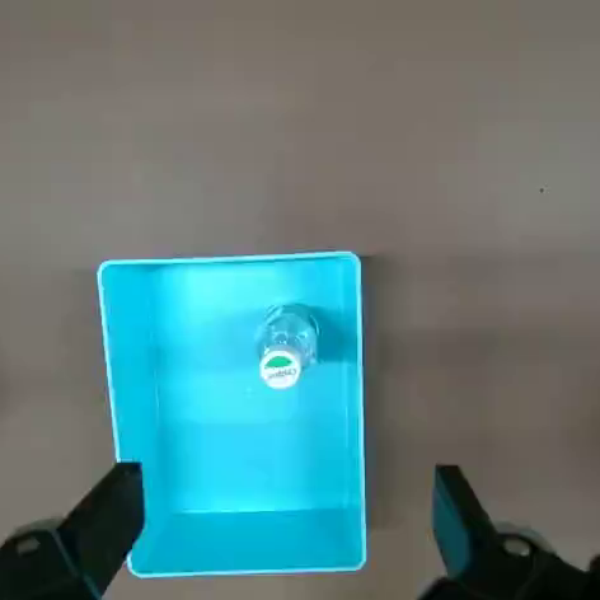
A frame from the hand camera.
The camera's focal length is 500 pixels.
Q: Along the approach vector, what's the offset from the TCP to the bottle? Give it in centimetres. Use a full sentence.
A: In the pointing direction, the distance still to close between the jaws and the bottle is 29.3 centimetres.
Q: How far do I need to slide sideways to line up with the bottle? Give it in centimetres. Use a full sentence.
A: In the left-right direction, the bottle is displaced from the claw by 2.3 centimetres left.
